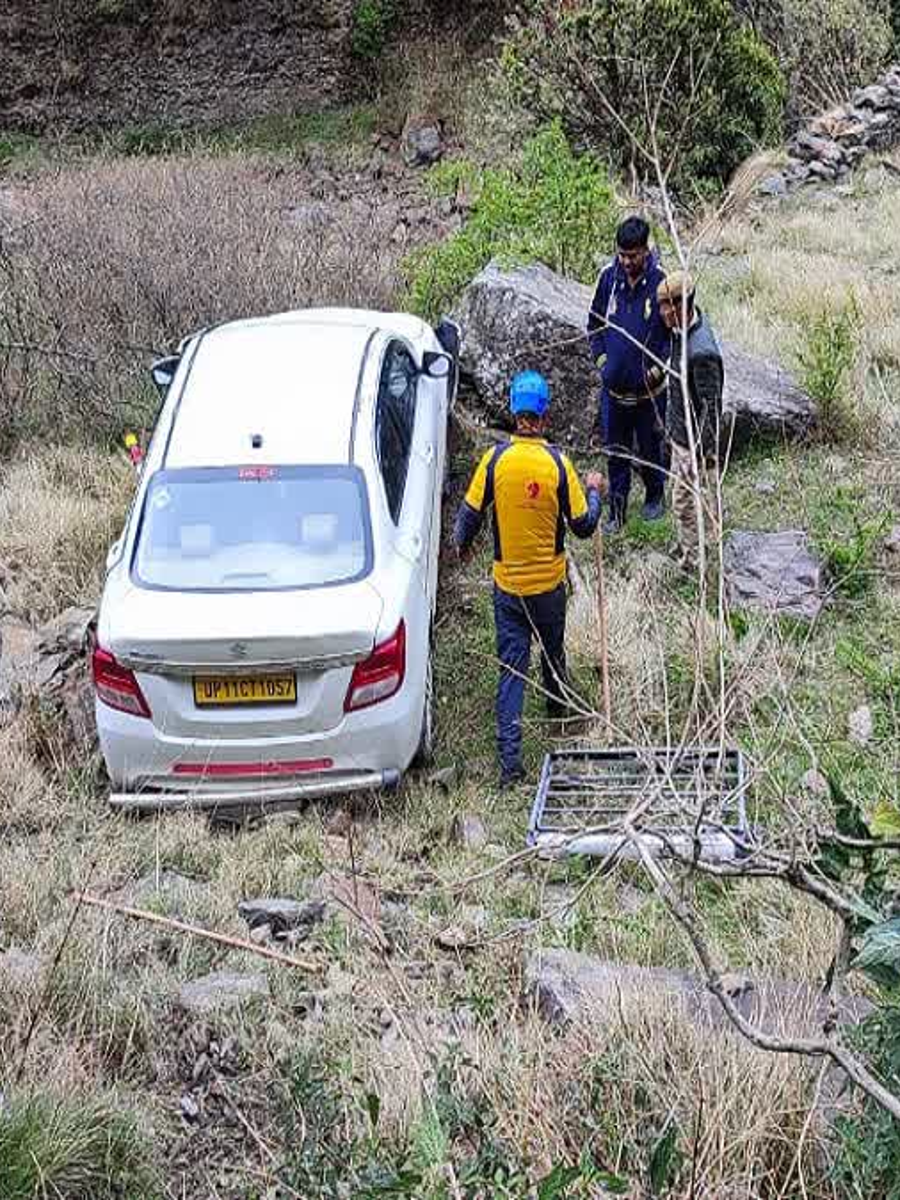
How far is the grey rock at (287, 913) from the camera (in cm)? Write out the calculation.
Endpoints: (238, 912), (325, 912)
Actual size ≈ 33.8 cm
Size in pixels = 325 − 238 = 87 px
Focal length ≈ 1440 px
Distance from the camera = focal length × actual size / size in pixels = 1440 × 33.8 / 87 = 559.4 cm
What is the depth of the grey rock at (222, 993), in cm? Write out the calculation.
Endpoints: (177, 1000), (268, 982)
Actual size ≈ 31.6 cm
Size in pixels = √((268 − 177)² + (1000 − 982)²) = 93 px
Distance from the camera = focal length × actual size / size in pixels = 1440 × 31.6 / 93 = 489.3 cm
